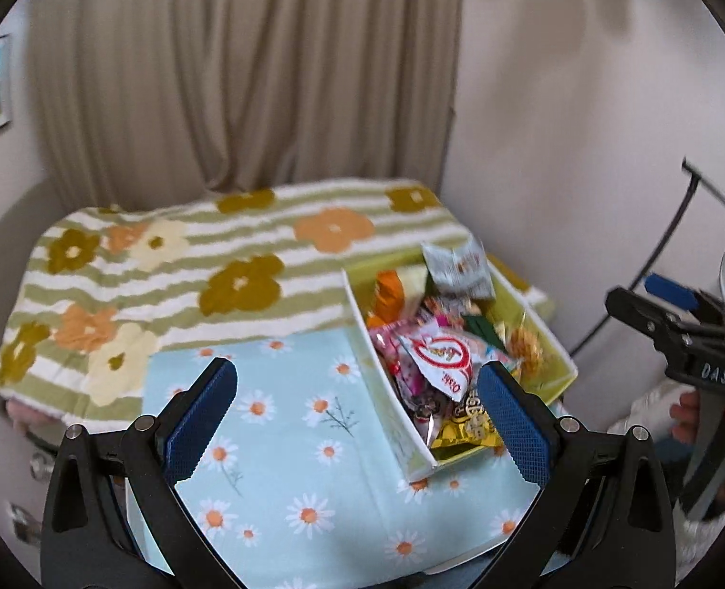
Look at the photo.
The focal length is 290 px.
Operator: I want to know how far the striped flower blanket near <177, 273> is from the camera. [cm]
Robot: 85.7 cm
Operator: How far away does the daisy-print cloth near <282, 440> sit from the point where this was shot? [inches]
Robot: 14.8 in
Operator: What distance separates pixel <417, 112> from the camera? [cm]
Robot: 124.5 cm
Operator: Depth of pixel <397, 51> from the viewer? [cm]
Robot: 99.5 cm
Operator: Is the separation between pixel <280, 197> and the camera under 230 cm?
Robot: yep
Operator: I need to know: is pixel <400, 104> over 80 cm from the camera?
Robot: yep
